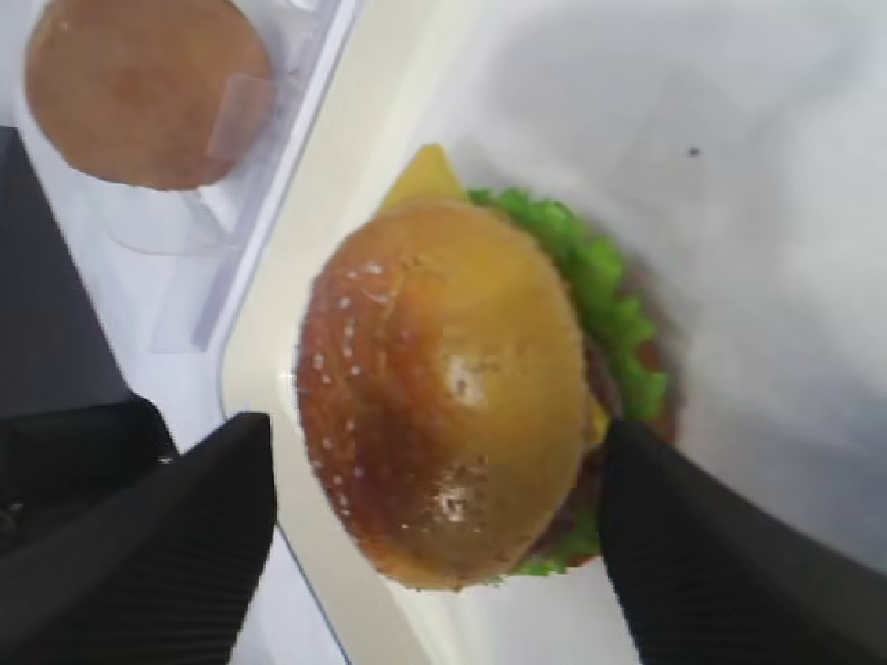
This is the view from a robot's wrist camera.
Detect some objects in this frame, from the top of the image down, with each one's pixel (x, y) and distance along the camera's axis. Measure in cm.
brown round patty: [158, 94]; 28.2 cm
clear plastic container: [205, 237]; 35.9 cm

